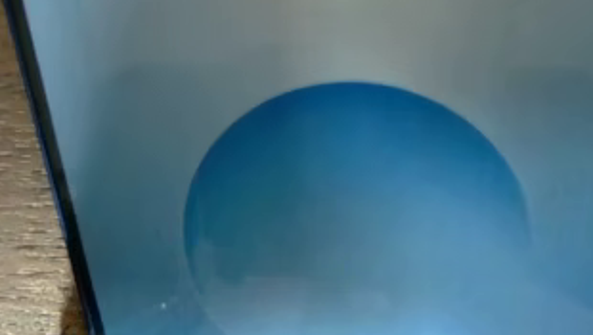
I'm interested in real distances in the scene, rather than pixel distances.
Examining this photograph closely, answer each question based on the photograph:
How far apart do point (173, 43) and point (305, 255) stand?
1.23 inches

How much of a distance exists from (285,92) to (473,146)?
2.3 cm

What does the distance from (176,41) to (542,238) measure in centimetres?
5.2

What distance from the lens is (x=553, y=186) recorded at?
0.075 m

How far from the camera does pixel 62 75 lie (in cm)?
7.9

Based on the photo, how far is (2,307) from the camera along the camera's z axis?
102 millimetres

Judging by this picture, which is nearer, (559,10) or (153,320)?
(559,10)

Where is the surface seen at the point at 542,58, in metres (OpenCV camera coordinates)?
(0.028, -0.013, 0.069)

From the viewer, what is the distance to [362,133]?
0.245 feet

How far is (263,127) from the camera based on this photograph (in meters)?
0.077

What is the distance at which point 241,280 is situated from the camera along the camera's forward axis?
0.282ft

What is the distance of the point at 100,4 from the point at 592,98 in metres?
0.058

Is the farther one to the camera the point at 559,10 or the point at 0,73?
the point at 0,73

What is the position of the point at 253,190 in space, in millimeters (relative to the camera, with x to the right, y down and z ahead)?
(-5, 3, 80)

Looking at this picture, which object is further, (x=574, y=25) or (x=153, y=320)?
(x=153, y=320)

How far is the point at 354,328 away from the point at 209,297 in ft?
0.067

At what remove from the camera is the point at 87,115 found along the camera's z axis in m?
0.080

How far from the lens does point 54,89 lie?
3.13 inches

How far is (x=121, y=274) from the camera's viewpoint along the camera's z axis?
8.9 centimetres

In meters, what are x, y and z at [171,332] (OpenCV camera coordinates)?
(-0.017, 0.023, 0.092)

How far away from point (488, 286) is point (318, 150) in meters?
0.030
